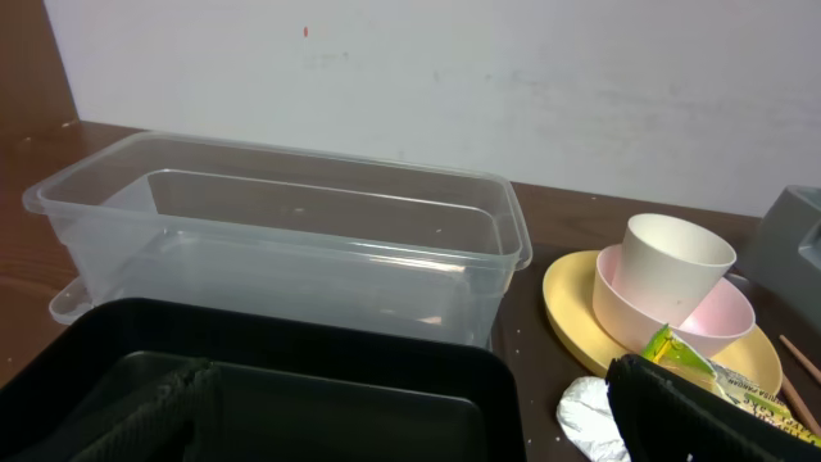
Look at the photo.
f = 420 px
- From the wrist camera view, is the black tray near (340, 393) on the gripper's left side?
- Yes.
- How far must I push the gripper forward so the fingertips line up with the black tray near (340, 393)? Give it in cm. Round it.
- Roughly 13 centimetres.
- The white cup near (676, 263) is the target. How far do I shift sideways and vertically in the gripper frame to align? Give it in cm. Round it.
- Right: 19 centimetres, down: 8 centimetres.
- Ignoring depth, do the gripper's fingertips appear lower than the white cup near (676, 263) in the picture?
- Yes.
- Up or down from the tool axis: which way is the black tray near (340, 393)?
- Down.
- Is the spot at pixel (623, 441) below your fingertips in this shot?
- Yes.
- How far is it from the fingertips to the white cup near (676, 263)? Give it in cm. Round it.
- Approximately 28 centimetres.
